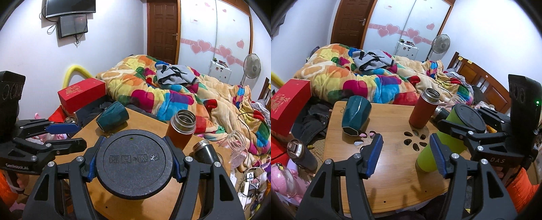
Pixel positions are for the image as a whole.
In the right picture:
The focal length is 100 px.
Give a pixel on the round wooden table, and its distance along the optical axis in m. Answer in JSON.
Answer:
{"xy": [393, 183], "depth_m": 0.186}

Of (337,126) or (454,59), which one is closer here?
(337,126)

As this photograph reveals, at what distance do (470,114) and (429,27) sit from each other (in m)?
2.413

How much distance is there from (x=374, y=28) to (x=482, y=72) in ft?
6.636

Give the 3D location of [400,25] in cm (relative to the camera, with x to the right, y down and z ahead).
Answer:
(-12.2, -167.7, 158.5)

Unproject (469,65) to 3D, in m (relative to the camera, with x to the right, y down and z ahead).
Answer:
(0.965, -0.679, 1.287)

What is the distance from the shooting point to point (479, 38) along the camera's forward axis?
1036mm

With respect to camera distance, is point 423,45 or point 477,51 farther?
point 423,45

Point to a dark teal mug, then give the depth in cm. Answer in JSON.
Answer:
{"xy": [355, 115], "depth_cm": 22.1}

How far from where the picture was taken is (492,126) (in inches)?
5.36

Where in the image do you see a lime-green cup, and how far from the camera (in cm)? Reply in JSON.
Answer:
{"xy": [451, 142], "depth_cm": 14.4}

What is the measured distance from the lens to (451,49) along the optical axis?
163.2 centimetres

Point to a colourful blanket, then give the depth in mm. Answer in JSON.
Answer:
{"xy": [366, 79], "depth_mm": 505}

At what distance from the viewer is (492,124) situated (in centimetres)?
13.6

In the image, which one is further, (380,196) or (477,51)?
(477,51)

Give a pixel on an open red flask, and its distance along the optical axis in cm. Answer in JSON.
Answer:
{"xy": [423, 110], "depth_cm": 29.3}

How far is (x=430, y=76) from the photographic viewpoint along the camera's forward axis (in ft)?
3.382

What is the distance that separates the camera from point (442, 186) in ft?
0.670

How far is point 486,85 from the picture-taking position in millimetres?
1088

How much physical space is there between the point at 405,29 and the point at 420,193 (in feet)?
7.748

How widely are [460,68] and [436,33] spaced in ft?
3.734

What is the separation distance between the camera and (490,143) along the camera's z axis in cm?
9.0
